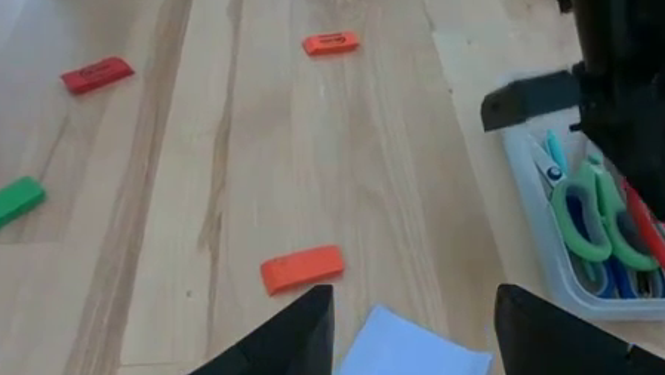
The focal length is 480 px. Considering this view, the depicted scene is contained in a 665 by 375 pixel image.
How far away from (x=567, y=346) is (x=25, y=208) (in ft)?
1.10

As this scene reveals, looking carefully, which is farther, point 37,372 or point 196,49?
point 196,49

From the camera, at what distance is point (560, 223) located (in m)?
0.29

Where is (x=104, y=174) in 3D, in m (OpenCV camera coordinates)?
(-0.155, -0.008, 0.340)

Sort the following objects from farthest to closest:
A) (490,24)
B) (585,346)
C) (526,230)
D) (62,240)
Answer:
1. (490,24)
2. (526,230)
3. (62,240)
4. (585,346)

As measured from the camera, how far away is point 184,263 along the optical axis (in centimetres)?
30.0

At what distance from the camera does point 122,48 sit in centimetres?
43.1

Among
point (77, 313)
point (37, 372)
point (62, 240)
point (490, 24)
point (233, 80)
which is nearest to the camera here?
point (37, 372)

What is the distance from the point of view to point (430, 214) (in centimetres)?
33.9

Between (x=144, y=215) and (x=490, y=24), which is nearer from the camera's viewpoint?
(x=144, y=215)

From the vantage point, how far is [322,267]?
0.976 feet

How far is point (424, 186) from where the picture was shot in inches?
13.98

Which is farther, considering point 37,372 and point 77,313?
point 77,313

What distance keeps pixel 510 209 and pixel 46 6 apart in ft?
1.44

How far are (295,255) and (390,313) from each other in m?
0.07

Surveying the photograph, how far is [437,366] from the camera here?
0.859 feet

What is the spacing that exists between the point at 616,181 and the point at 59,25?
47.9 centimetres

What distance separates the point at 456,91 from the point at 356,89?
92mm

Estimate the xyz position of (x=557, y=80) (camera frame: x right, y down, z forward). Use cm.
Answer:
(11.3, -5.3, 23.6)

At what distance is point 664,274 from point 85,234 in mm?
363

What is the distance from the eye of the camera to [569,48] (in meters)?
0.49

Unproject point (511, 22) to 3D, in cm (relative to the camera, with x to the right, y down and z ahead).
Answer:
(19.3, -17.6, 51.3)

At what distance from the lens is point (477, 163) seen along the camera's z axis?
0.37 metres
